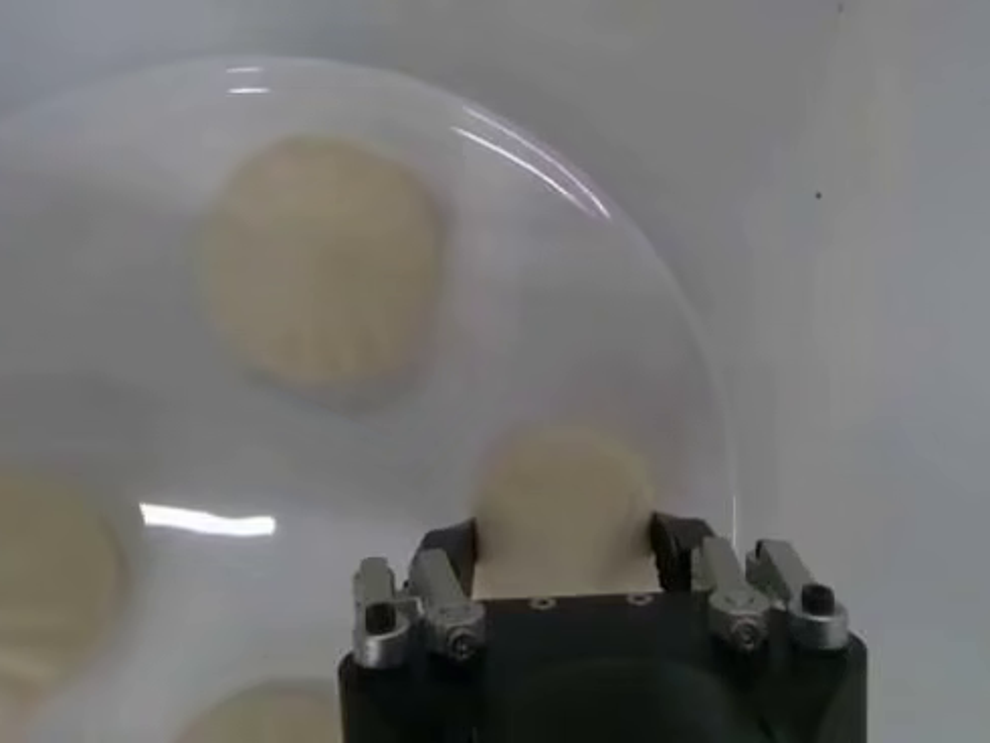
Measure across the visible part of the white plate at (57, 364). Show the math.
Real size ≈ 23.0 cm
Edges: (12, 457), (633, 226)
Size in pixels = √((633 − 12)² + (457 − 226)²) = 663 px
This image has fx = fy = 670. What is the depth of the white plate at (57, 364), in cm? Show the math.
Distance = focal length × real size / size in pixels = 670 × 23.0 / 663 = 23.2 cm
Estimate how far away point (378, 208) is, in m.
0.24
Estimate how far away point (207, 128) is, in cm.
21.9
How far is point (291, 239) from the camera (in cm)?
23.3
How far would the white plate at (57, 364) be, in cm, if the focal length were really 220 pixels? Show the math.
Distance = focal length × real size / size in pixels = 220 × 23.0 / 663 = 7.6 cm
